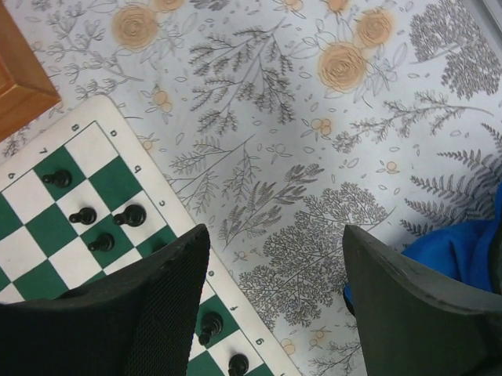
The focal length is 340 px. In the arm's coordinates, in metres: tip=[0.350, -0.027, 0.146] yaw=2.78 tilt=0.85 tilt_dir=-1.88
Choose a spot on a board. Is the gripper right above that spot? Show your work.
Board: at (17, 256)
Where the gripper would land: (289, 209)
Gap right in the picture: about -0.246 m
Gap up in the picture: about -0.042 m
Picture right, in the arm's axes = (cos(yaw), sin(yaw)) = (cos(2.78), sin(2.78)) = (-0.935, 0.354)
Picture up, in the arm's axes = (-sin(yaw), cos(yaw)) = (-0.354, -0.935)
Move = gap right * picture right + gap up * picture up = -0.246 * (-0.935, 0.354) + (-0.042) * (-0.354, -0.935) = (0.245, -0.048) m
Goal = tip + move = (0.350, -0.027) + (0.245, -0.048) = (0.595, -0.075) m
Distance to move = sqrt(0.245^2 + (-0.048)^2) = 0.250 m
Lined up (within 0.02 m)? 0.250 >= 0.02, so no
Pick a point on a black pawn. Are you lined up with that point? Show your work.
Black pawn: at (132, 217)
Where the gripper would land: (289, 209)
Gap right in the picture: about -0.134 m
Gap up in the picture: about -0.006 m
Picture right, in the arm's axes = (cos(yaw), sin(yaw)) = (cos(2.78), sin(2.78)) = (-0.935, 0.354)
Picture up, in the arm's axes = (-sin(yaw), cos(yaw)) = (-0.354, -0.935)
Move = gap right * picture right + gap up * picture up = -0.134 * (-0.935, 0.354) + (-0.006) * (-0.354, -0.935) = (0.127, -0.042) m
Goal = tip + move = (0.350, -0.027) + (0.127, -0.042) = (0.477, -0.069) m
Distance to move = sqrt(0.127^2 + (-0.042)^2) = 0.134 m
Lined up (within 0.02 m)? 0.134 >= 0.02, so no
